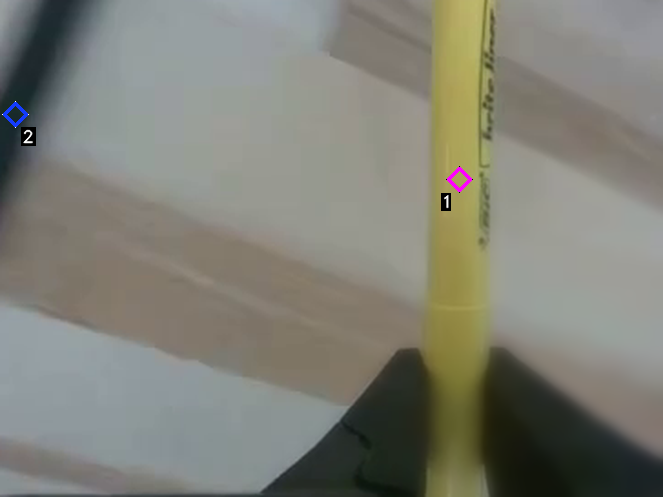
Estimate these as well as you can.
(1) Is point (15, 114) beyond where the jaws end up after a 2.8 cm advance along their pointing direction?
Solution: yes
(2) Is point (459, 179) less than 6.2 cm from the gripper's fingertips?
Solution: yes
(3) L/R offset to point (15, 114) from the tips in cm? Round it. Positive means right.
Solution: -10
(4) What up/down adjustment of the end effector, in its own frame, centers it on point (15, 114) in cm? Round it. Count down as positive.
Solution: -4
